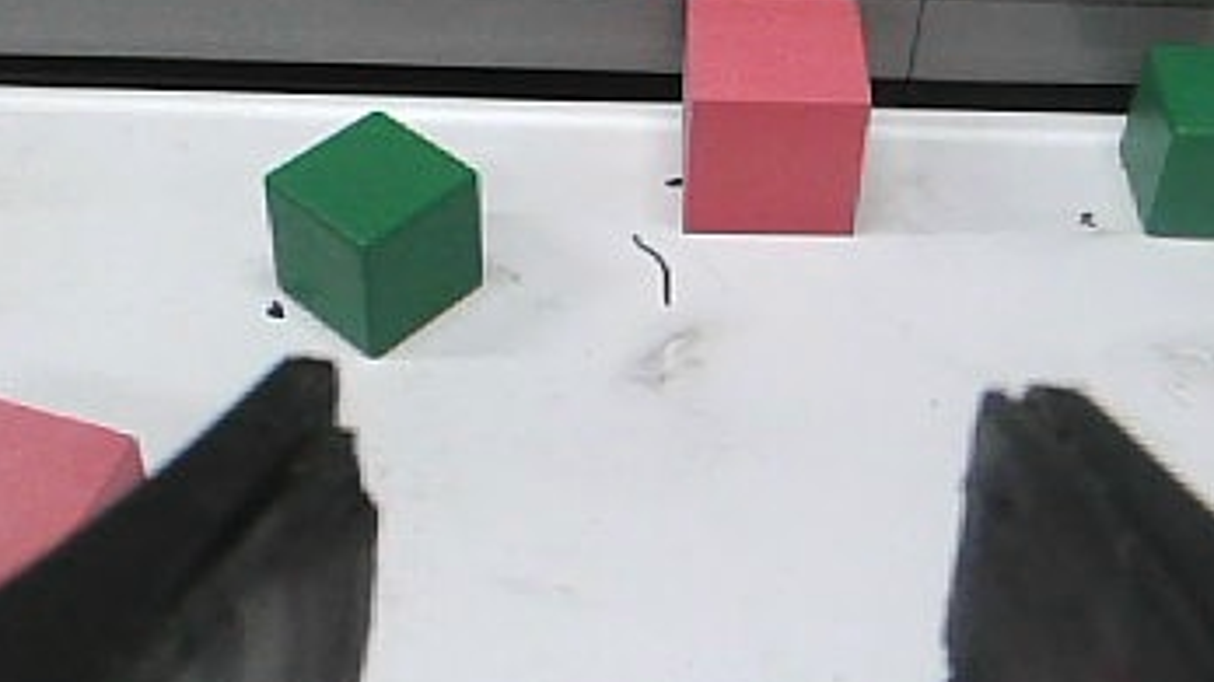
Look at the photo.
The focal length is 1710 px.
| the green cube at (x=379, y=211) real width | 70 mm |
